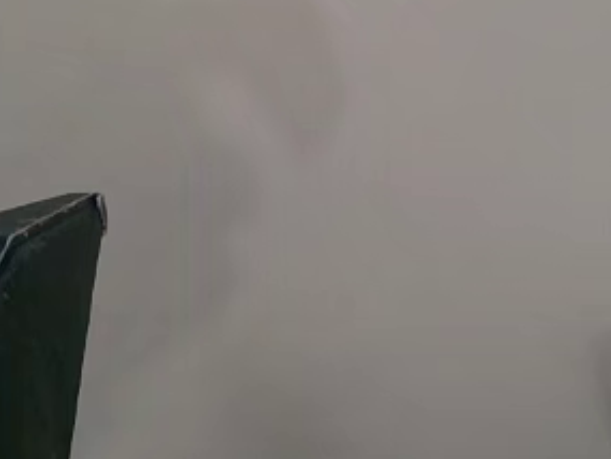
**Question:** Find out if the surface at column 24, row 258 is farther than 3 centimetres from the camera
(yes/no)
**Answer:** Yes

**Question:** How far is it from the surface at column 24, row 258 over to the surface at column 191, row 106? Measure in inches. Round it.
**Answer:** 6 inches

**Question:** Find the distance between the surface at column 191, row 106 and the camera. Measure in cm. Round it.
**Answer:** 22 centimetres

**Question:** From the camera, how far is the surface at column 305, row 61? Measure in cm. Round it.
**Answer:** 23 centimetres

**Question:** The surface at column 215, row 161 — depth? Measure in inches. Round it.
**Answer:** 8 inches

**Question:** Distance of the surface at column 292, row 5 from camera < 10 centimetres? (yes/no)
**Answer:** No

